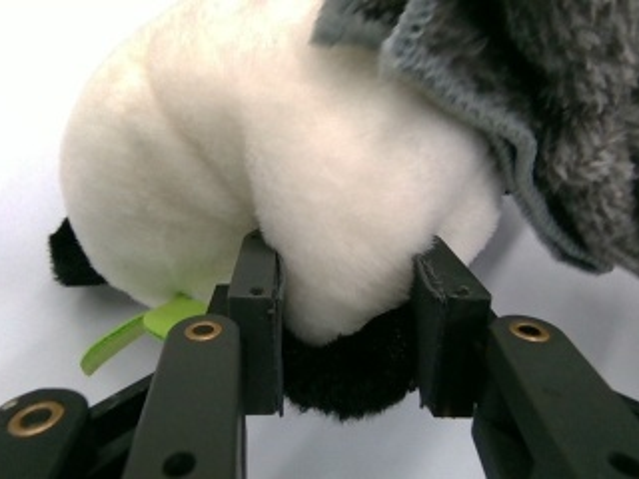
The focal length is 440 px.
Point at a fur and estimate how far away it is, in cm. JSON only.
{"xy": [244, 130], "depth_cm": 9.5}
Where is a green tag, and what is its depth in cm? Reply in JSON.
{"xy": [156, 322], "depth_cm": 11.9}
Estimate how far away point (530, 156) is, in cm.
10.3
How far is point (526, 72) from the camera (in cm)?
9.9
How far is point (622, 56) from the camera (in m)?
0.09
